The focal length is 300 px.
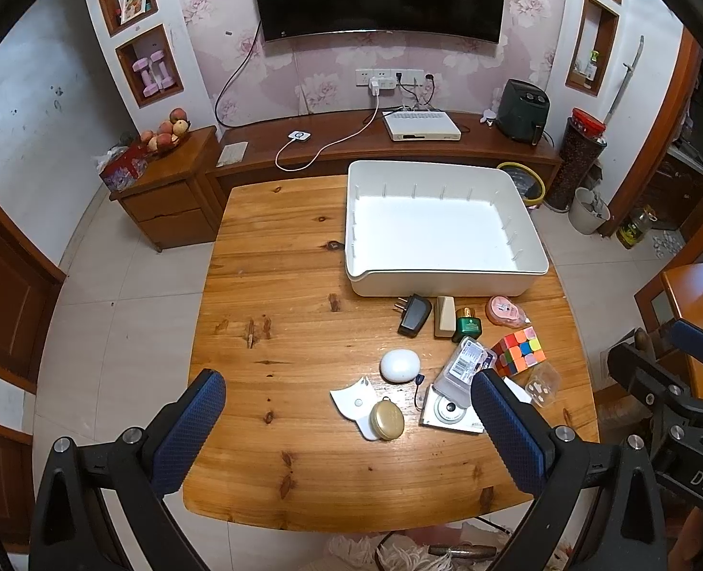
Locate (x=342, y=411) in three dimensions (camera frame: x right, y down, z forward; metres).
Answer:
(-0.010, 0.158, 0.348)

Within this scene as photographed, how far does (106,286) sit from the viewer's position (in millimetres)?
1260

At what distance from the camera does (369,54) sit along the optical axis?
3.411ft

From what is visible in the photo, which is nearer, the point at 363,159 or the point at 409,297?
the point at 409,297

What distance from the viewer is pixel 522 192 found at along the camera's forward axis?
1.12 m

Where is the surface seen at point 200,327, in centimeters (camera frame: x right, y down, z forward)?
(-24.5, 6.8, 43.0)

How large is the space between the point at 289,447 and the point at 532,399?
1.114 ft

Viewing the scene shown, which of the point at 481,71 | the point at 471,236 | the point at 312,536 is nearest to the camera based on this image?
the point at 471,236

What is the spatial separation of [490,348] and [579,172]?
1441mm

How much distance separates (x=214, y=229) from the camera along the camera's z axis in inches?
50.23

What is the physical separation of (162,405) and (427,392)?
1.11 metres

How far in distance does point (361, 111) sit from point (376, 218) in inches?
41.97

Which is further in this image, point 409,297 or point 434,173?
point 434,173

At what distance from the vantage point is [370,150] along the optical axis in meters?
1.11

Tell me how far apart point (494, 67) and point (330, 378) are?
5.201 feet

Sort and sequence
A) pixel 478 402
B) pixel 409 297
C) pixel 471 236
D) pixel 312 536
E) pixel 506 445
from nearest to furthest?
pixel 506 445 → pixel 478 402 → pixel 409 297 → pixel 471 236 → pixel 312 536

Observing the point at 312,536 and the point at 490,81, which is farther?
the point at 490,81

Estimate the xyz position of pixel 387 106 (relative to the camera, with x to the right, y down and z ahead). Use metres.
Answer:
(0.188, -0.910, 1.291)

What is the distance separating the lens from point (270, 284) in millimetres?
466

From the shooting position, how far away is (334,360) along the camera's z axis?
0.40 m

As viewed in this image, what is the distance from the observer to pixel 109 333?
1.11 m

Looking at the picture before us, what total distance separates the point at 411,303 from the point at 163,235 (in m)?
1.37

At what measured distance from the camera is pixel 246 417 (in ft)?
1.18
